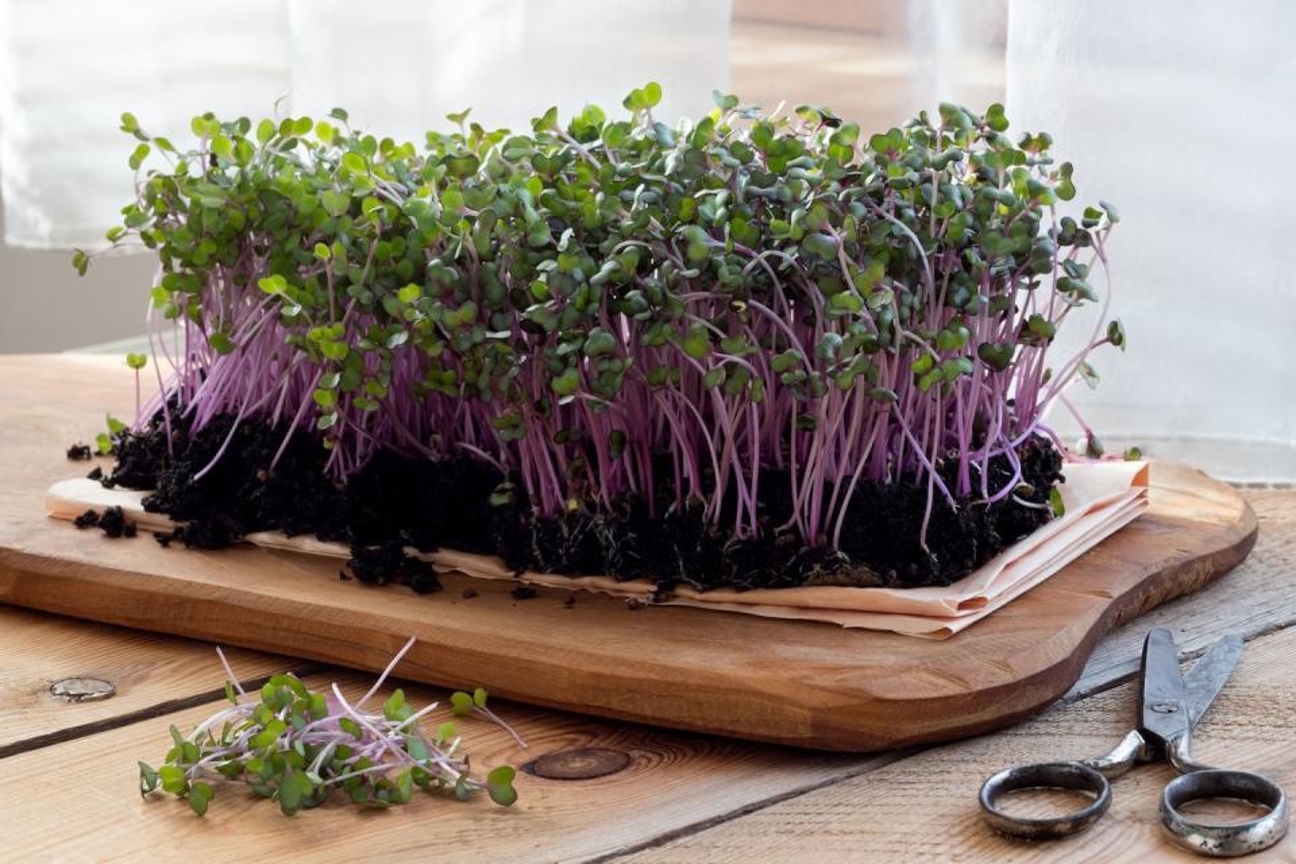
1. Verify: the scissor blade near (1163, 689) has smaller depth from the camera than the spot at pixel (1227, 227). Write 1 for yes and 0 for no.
1
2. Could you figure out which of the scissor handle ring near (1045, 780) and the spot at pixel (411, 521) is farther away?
the spot at pixel (411, 521)
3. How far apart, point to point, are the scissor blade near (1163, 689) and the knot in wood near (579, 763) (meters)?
0.166 m
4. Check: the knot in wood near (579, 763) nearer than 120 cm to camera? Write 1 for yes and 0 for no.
1
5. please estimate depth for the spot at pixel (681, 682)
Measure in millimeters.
642 mm
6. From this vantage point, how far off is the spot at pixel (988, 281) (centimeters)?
71.0 cm
